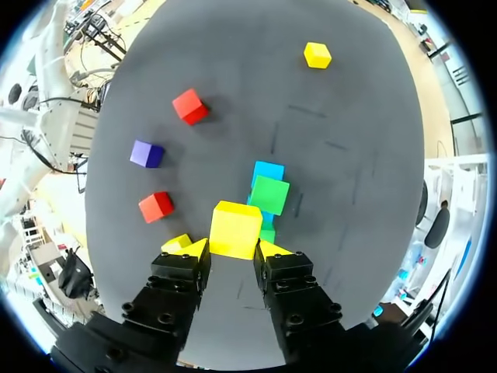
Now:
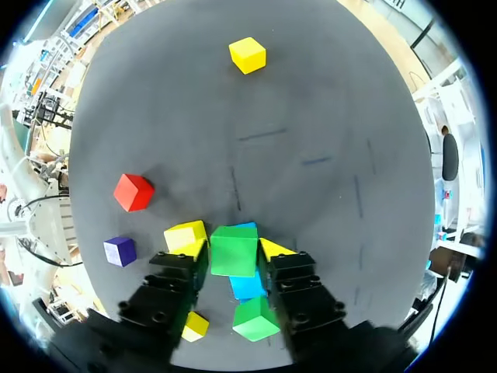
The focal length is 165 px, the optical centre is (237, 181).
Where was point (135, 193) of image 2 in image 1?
[196, 107]
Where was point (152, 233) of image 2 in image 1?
[188, 148]
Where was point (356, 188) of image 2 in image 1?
[356, 180]
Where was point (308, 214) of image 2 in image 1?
[317, 180]
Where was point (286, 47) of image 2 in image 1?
[345, 62]
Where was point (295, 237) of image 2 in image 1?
[302, 192]
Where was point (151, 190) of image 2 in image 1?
[205, 111]
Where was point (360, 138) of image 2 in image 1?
[371, 148]
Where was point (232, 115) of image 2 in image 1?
[290, 89]
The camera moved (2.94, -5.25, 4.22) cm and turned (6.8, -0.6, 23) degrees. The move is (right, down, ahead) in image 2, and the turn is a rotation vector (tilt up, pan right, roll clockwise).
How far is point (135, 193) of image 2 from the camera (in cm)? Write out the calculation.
In image 1: (196, 107)
Lens distortion: too large to triangulate
Depth ~ 13.9 cm
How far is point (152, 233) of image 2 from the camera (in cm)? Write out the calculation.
In image 1: (188, 148)
Lens distortion: too large to triangulate
Depth ~ 16.6 cm
